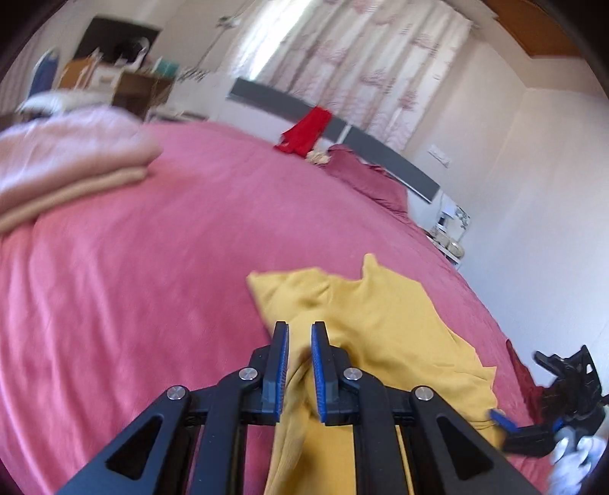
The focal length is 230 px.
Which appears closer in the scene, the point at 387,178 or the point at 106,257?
the point at 106,257

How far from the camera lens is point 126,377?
9.4 cm

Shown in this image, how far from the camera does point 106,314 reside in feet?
0.37

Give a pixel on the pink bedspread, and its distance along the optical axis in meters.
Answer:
(160, 267), 0.174 meters

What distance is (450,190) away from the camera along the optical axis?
175.7 cm

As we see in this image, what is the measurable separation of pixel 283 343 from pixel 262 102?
5.983 ft

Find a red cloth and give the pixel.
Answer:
(305, 131)

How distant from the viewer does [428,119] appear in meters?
1.47

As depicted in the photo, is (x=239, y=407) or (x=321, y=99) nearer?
(x=239, y=407)

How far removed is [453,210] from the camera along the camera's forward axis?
1.77 metres

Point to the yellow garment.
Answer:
(381, 316)

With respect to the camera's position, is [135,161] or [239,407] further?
[135,161]

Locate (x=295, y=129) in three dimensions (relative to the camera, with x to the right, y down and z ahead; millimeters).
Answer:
(-42, -962, 1459)

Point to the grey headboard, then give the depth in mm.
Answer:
(396, 164), 1676 mm

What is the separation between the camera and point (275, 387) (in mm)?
67

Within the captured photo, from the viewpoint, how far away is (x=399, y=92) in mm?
1372

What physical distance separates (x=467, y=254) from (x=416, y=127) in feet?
3.94

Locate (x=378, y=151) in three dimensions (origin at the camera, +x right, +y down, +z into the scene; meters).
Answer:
(0.613, -0.904, 1.630)

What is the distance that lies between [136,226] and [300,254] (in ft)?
0.67

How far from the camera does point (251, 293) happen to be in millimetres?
208
